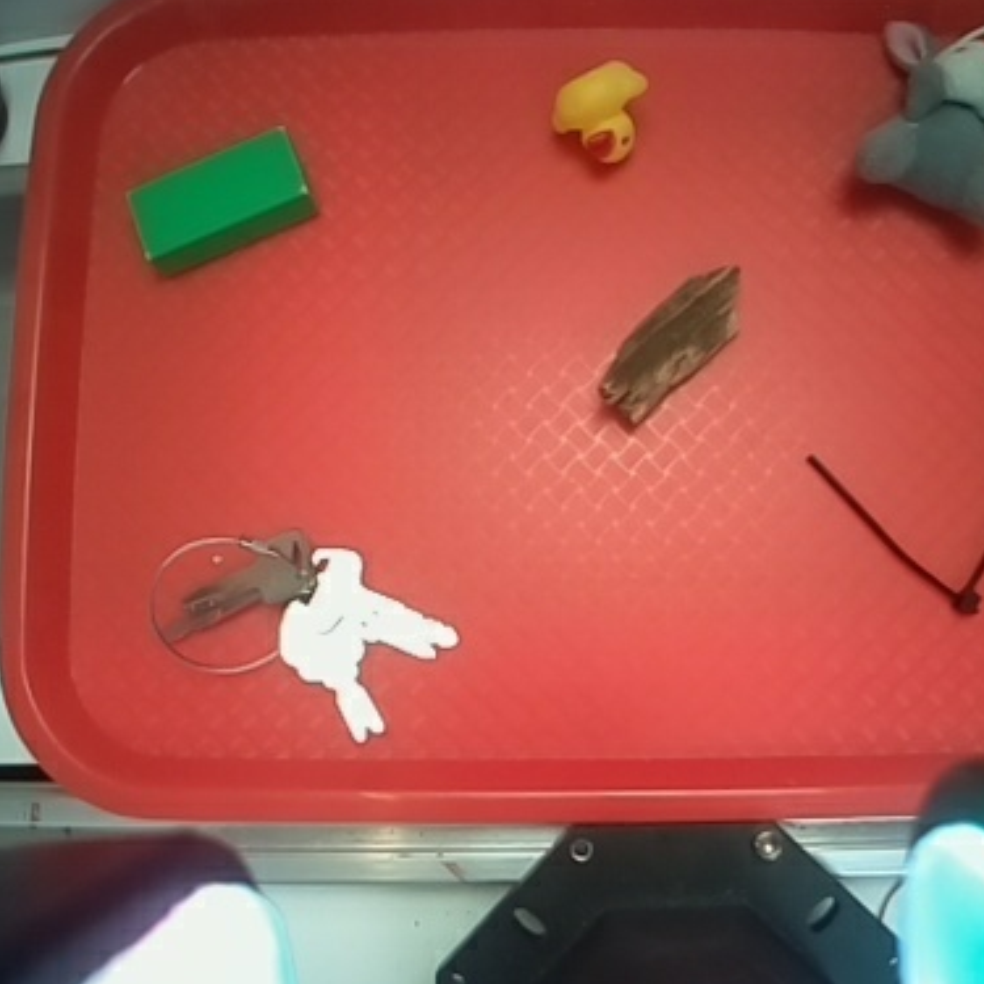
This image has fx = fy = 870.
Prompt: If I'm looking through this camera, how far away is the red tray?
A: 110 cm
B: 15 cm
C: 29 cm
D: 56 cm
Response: C

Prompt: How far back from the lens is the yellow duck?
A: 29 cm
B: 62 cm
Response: A

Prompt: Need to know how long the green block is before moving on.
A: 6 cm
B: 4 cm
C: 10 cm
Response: A

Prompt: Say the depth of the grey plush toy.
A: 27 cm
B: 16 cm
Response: A

